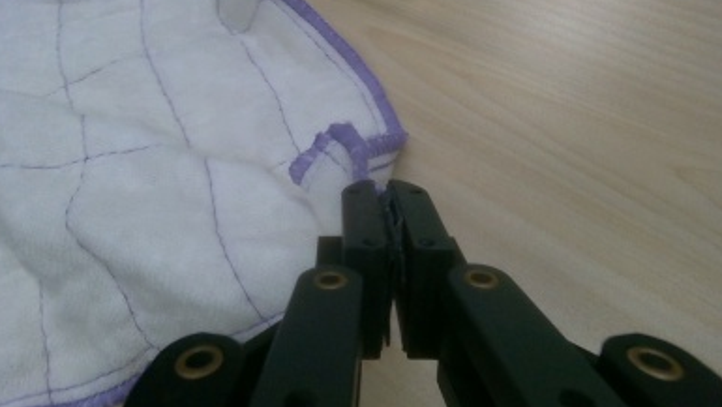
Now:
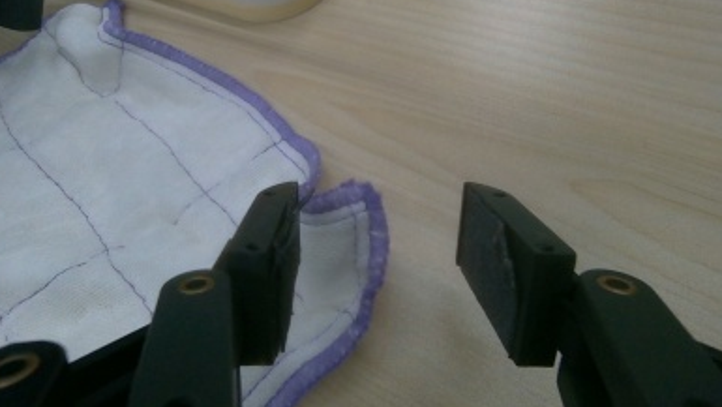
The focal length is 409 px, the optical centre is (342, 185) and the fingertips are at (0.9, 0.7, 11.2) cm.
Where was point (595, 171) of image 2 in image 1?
[700, 161]
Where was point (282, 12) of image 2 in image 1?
out of view
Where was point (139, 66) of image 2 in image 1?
[274, 16]
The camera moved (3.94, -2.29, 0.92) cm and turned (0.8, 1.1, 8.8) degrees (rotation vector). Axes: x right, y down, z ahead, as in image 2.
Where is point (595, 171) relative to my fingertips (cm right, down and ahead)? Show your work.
In image 1: (700, 161)
Lens distortion: small
Corrected for the turn = (700, 161) rotated by (-0.8, -1.1, -8.8) degrees = (679, 114)
Disparity in x = 679 − 595 = 84 px
Pixels from centre = 679 − 342 = 337 px
Depth = (focal length × move right − pixels from centre × move ahead) ÷ disparity = (409 × 3.94 − 337 × 0.92) ÷ 84 = (1611.46 − 310.04) ÷ 84 = 1301.42 ÷ 84 = 15.5 cm
Right of the camera = (x − centre x) × depth ÷ focal length = (595 − 342) × 15.5 ÷ 409 = 9.6 cm
Down from the camera = (y − centre y) × depth ÷ focal length = (171 − 185) × 15.5 ÷ 409 = -0.5 cm
Offset = (right, down, depth) − fingertips = (9.6, -0.5, 15.5) − (0.9, 0.7, 11.2) = (8.7, -1.2, 4.3) cm
Between the fingers? no
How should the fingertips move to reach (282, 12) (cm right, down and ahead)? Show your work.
In image 1: out of view, so can't triangulate
Estimated depth ≈ 21.5 cm
Right of the camera = (x − centre x) × depth ÷ focal length = (282 − 342) × 21.5 ÷ 409 = -3.2 cm
Down from the camera = (y − centre y) × depth ÷ focal length = (12 − 185) × 21.5 ÷ 409 = -9.1 cm
Offset = (right, down, depth) − fingertips = (-3.2, -9.1, 21.5) − (0.9, 0.7, 11.2) = (-4.1, -9.8, 10.3) cm
Between the fingers? no
